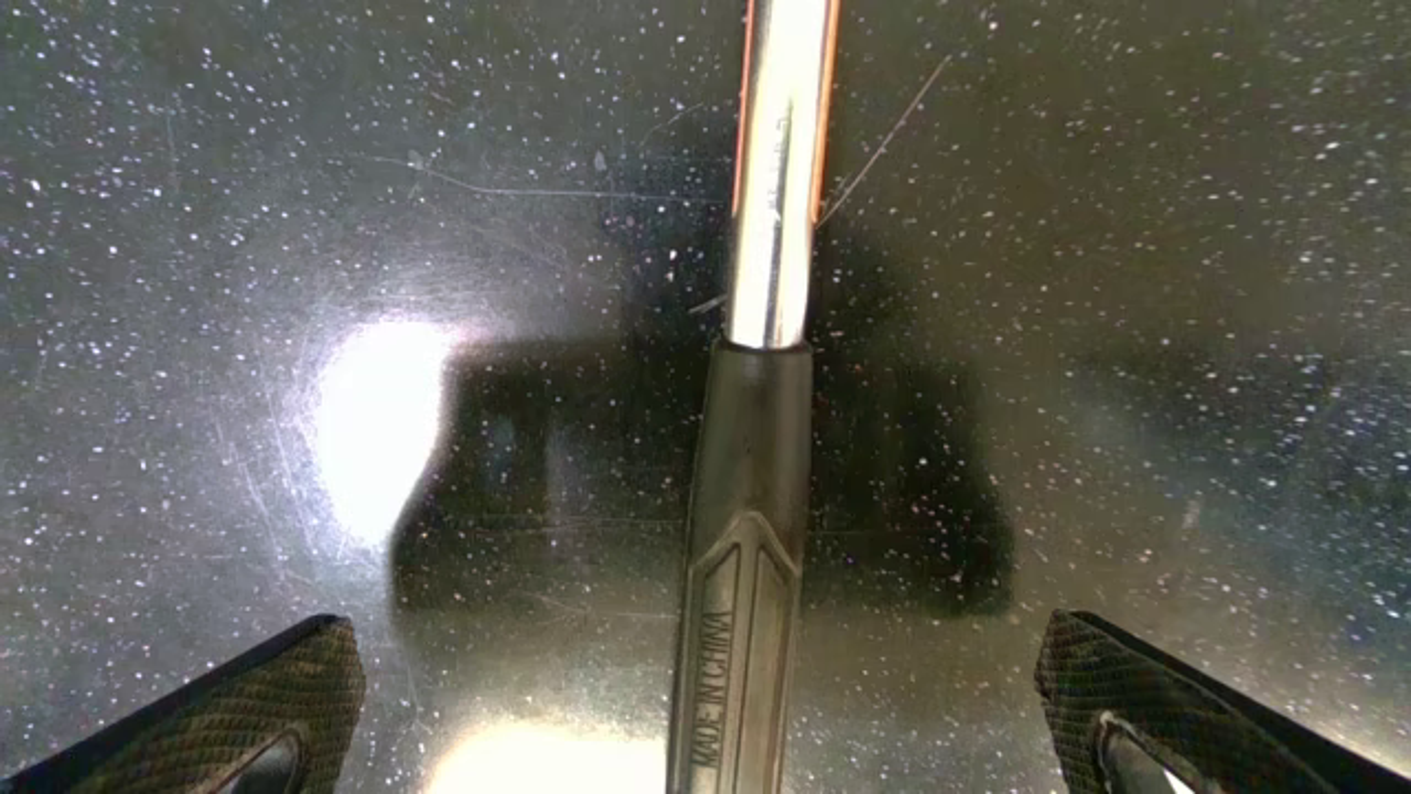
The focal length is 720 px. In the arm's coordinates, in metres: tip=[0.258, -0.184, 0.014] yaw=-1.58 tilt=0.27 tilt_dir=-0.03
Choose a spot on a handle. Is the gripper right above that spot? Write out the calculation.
Handle: pixel (752, 455)
Going straight down, the gripper lands at: (703, 625)
Offset right in the image ~ 0.005 m
Offset up in the image ~ 0.026 m
Image right, in the arm's axes = (cos(yaw), sin(yaw)) = (cos(-1.58), sin(-1.58)) = (-0.009, -1.000)
Image up, in the arm's axes = (-sin(yaw), cos(yaw)) = (1.000, -0.009)
Move = offset right * image right + offset up * image up = 0.005 * (-0.009, -1.000) + 0.026 * (1.000, -0.009) = (0.026, -0.005) m
Target = tip + move = (0.258, -0.184) + (0.026, -0.005) = (0.284, -0.189) m
Distance to move = sqrt(0.026**2 + (-0.005)**2) = 0.026 m
Lined up (within 0.02 m)? 0.026 >= 0.02, so no
